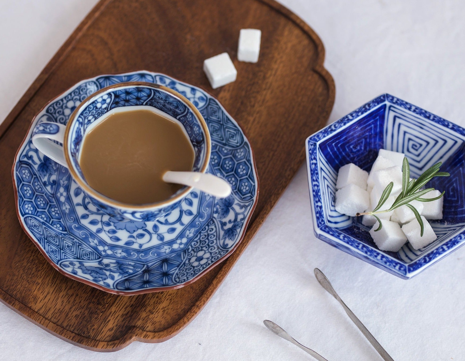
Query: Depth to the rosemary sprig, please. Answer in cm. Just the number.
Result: 36.3
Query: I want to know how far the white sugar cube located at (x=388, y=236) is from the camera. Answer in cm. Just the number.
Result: 36.2
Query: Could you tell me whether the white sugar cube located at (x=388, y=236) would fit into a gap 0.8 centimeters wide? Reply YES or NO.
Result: NO
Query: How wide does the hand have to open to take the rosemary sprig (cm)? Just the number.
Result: 4.5
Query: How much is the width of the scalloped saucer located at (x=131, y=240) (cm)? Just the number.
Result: 14.4
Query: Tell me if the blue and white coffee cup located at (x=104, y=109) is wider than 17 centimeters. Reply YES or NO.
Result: NO
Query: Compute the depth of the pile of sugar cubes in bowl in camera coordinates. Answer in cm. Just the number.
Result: 36.9
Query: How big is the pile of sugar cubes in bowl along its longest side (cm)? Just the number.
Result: 7.3
